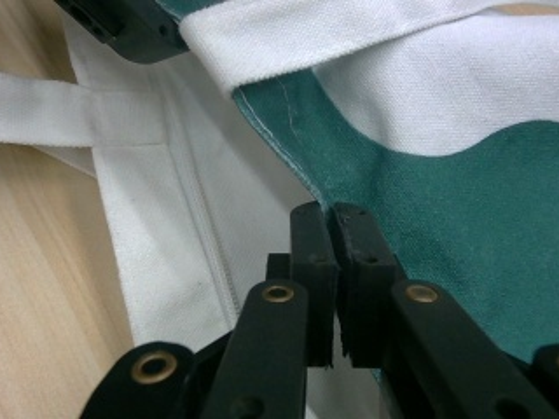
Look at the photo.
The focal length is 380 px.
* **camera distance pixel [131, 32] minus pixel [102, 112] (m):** -0.05
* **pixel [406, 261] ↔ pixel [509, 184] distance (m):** 0.06
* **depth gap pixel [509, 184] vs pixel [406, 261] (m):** 0.03
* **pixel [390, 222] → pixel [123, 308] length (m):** 0.10
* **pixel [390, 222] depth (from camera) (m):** 0.12
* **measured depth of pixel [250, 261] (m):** 0.14
